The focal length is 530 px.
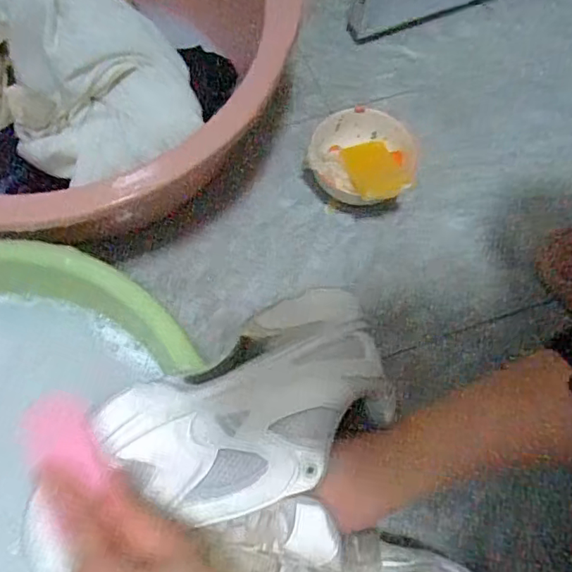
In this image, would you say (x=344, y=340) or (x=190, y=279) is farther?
(x=190, y=279)

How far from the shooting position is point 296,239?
23.06 inches

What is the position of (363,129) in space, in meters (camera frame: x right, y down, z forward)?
(0.086, -0.175, 0.600)

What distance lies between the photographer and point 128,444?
0.29m

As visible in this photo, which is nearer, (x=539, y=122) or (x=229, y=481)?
(x=229, y=481)

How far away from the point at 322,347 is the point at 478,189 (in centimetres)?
37.5

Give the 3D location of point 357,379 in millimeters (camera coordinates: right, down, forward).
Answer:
(43, 57, 327)

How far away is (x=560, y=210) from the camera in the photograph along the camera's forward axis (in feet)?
1.98

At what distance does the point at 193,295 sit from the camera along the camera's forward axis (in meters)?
0.55

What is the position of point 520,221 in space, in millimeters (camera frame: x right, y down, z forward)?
(260, -72, 606)

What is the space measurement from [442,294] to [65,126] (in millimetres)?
421

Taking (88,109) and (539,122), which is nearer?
(88,109)

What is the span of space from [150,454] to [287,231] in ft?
1.12

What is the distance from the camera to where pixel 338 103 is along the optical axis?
0.66 meters

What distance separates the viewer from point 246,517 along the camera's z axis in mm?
302

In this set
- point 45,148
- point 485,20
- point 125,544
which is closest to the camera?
point 125,544

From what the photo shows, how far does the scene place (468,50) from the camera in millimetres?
722

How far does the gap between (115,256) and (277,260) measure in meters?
0.17

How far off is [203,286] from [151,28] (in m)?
0.26

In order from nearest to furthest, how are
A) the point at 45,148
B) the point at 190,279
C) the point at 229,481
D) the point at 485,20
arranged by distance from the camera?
the point at 229,481 → the point at 45,148 → the point at 190,279 → the point at 485,20

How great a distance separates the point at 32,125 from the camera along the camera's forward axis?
508mm

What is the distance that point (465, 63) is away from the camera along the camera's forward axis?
0.72 meters

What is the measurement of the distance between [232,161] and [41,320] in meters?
0.27
